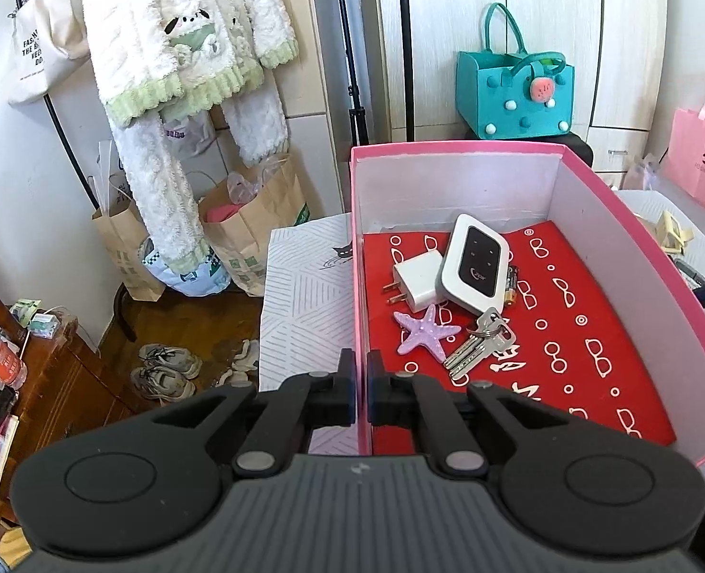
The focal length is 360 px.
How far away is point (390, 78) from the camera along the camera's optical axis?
0.813 meters

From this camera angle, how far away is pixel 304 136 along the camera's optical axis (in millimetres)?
1034

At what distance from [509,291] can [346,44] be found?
104.6 centimetres

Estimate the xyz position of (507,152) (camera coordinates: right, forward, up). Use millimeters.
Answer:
(136, 277, 117)

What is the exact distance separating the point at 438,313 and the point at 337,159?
3.130 feet

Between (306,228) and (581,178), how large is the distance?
0.916 ft

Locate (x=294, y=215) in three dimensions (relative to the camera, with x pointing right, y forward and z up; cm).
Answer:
(-16.0, 97.0, 19.6)

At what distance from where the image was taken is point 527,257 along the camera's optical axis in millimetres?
290

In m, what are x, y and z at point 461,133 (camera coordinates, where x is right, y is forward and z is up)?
(0.317, 0.934, 0.442)

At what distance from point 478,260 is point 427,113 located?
2.529 feet

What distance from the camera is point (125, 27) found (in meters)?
0.332

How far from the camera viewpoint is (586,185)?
0.247 m

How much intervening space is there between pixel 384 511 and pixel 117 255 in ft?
3.816

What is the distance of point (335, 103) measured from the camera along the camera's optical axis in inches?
40.11

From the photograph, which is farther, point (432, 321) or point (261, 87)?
point (261, 87)

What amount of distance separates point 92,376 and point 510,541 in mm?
807

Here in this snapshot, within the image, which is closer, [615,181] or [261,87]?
[261,87]

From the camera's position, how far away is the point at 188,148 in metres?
0.996

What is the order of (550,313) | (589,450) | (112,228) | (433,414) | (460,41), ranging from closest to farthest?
(589,450) < (433,414) < (550,313) < (460,41) < (112,228)

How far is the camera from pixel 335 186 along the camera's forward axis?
1175 mm

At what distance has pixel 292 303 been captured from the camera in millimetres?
300

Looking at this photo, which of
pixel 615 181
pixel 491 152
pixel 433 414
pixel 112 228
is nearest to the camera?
pixel 433 414

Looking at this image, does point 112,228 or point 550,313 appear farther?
point 112,228
